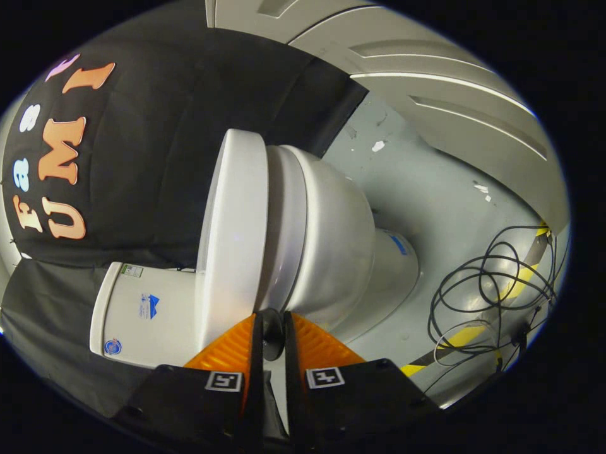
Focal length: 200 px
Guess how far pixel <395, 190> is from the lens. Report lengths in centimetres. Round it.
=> Close to 59 cm.
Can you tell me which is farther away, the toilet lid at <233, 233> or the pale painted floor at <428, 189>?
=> I think the pale painted floor.
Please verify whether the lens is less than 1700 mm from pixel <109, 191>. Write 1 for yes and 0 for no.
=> 1
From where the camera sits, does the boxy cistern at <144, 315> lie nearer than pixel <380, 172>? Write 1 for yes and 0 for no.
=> 1
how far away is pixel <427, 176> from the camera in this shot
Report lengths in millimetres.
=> Approximately 499 mm.
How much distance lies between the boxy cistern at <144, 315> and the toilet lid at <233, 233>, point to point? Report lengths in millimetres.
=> Close to 516 mm.
